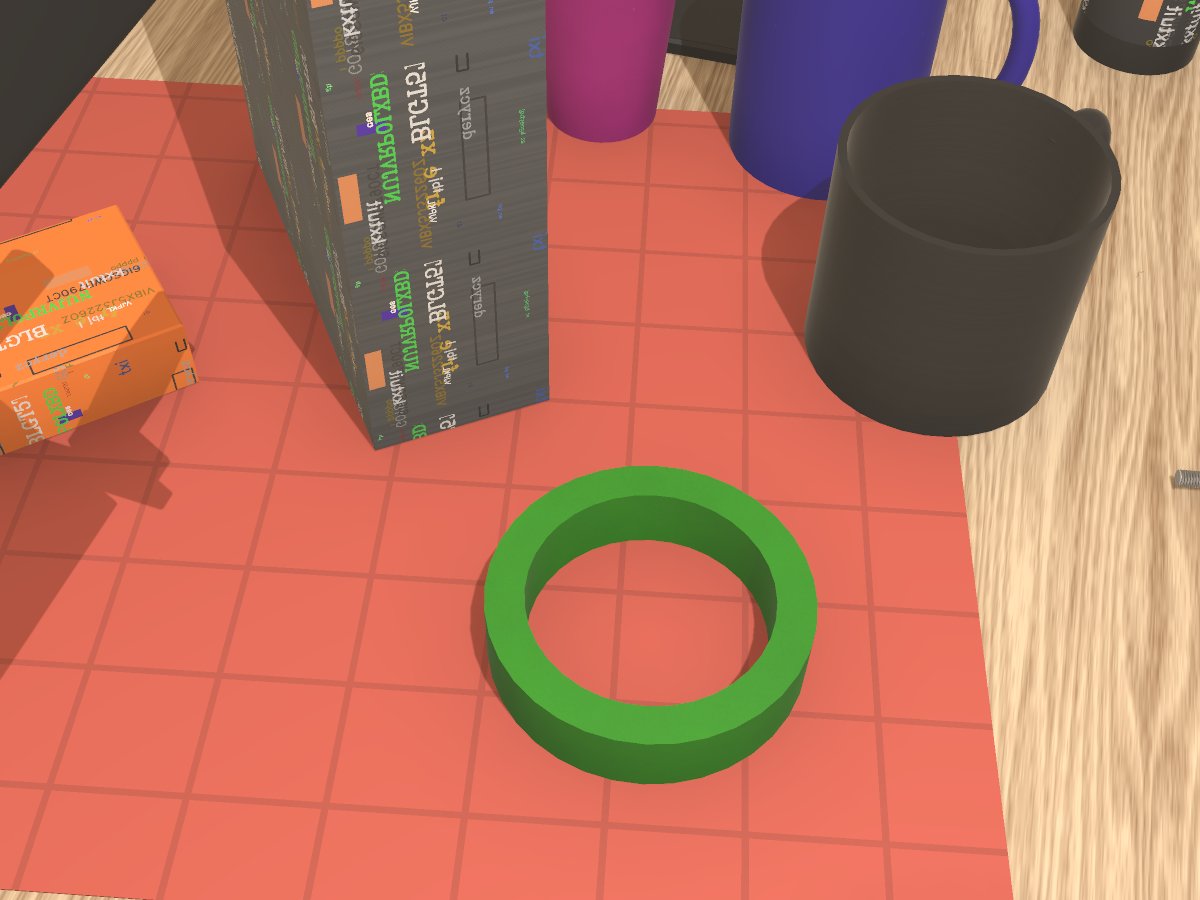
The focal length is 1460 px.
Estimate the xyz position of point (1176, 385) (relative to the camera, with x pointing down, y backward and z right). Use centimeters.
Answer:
(-2.3, -53.1, 21.0)

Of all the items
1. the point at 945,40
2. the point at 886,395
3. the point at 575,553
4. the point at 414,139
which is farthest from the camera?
the point at 945,40

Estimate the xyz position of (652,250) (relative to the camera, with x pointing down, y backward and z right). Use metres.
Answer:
(-0.078, -0.571, 0.021)

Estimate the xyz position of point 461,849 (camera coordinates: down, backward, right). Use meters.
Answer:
(0.113, -0.411, -0.039)

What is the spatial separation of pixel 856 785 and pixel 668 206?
25.8 centimetres

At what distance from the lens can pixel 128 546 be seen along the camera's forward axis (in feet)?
1.559

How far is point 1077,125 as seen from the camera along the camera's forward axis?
491 millimetres

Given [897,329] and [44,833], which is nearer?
[44,833]

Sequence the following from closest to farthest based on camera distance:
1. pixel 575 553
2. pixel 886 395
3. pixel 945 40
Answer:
1. pixel 575 553
2. pixel 886 395
3. pixel 945 40

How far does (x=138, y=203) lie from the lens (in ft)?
1.911

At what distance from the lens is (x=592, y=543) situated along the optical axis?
476 mm

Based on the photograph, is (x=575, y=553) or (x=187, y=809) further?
(x=575, y=553)

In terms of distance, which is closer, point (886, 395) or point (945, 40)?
point (886, 395)

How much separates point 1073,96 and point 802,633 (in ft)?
1.087

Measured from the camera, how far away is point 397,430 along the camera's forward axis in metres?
0.499

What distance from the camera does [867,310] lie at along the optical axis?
48.5 centimetres

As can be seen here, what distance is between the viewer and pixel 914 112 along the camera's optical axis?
0.511 metres

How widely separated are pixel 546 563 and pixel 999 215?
219 millimetres

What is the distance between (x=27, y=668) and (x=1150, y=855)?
0.336 m

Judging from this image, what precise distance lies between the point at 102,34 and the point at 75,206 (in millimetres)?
400

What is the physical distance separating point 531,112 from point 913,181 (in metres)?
0.178

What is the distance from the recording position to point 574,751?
16.57 inches

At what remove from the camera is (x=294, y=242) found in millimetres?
556
